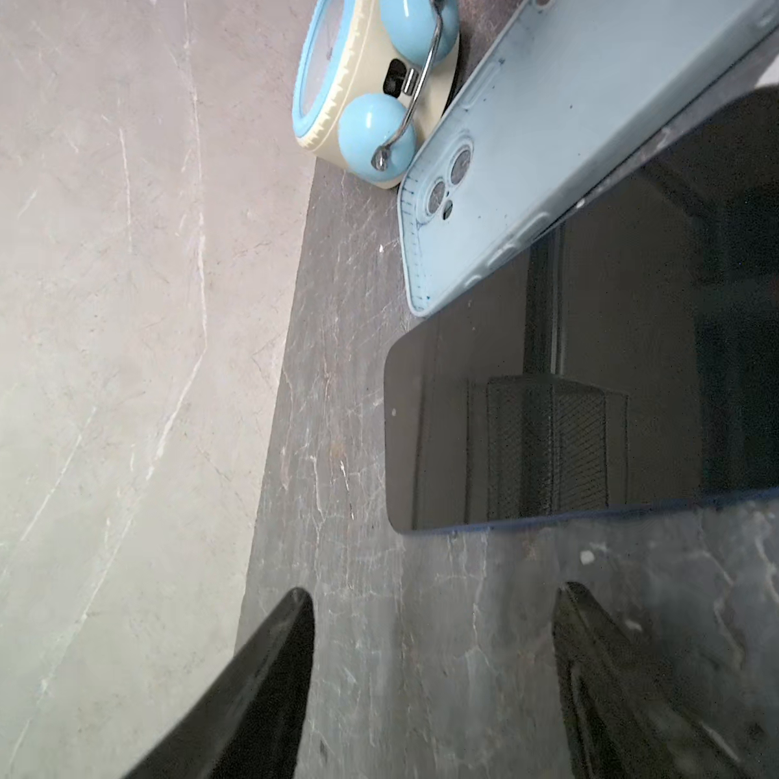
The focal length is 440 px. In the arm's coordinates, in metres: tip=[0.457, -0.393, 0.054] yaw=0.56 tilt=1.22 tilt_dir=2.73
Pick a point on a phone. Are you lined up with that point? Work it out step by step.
Phone: at (694, 355)
Going straight down, the gripper lands at: (548, 613)
Offset right in the picture ≈ 0.051 m
Offset up in the picture ≈ 0.047 m
Picture right, in the arm's axes = (cos(yaw), sin(yaw)) = (cos(0.56), sin(0.56)) = (0.847, 0.531)
Picture up, in the arm's axes = (-sin(yaw), cos(yaw)) = (-0.531, 0.847)
Move = offset right × picture right + offset up × picture up = 0.051 × (0.847, 0.531) + 0.047 × (-0.531, 0.847) = (0.018, 0.067) m
Target = tip + move = (0.457, -0.393) + (0.018, 0.067) = (0.475, -0.326) m
Distance to move = √(0.018² + 0.067²) = 0.069 m
Lined up (within 0.02 m)? 0.069 ≥ 0.02, so no
